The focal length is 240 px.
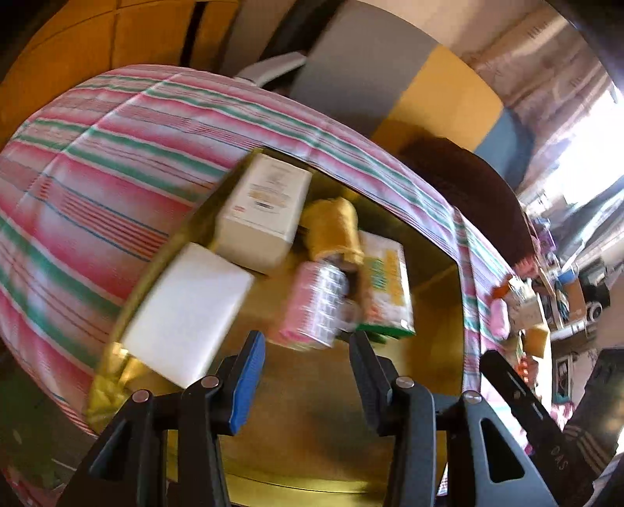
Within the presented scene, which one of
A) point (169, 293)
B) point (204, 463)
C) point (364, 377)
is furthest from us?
point (169, 293)

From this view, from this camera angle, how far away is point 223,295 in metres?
0.160

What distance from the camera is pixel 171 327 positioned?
0.134 m

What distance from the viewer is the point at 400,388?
2.77 inches

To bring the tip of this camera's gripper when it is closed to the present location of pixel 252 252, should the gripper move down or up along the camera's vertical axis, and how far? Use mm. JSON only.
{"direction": "up", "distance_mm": 49}

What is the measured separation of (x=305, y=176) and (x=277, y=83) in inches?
32.60

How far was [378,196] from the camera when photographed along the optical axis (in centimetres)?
32.3

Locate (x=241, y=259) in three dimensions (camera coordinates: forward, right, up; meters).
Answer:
(0.181, -0.051, 0.009)

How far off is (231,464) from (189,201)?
0.234m

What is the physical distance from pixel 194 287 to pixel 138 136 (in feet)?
0.771

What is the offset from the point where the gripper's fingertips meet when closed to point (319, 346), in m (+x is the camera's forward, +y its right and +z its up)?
(0.044, 0.009, -0.022)

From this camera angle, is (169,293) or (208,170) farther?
(208,170)

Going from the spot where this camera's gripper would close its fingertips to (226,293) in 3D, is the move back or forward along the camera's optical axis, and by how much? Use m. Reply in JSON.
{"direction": "forward", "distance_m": 0.031}

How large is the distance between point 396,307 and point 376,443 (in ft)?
0.438

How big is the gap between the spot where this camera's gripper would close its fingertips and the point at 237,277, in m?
0.071

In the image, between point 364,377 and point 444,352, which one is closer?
point 364,377

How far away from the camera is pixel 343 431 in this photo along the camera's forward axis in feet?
0.571

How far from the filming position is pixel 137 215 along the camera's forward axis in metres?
0.179

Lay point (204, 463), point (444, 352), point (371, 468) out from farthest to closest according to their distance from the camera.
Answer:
point (444, 352), point (371, 468), point (204, 463)

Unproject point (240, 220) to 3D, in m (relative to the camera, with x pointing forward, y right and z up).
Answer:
(0.156, -0.045, 0.035)

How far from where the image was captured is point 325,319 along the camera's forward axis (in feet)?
0.567

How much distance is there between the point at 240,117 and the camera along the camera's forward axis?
0.957 ft

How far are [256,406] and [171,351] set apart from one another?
0.078m

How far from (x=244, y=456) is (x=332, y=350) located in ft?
0.392

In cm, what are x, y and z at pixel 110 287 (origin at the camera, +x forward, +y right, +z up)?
(14.6, -15.9, -1.2)

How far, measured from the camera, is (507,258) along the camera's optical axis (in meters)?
0.585

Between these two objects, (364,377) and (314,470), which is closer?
(364,377)
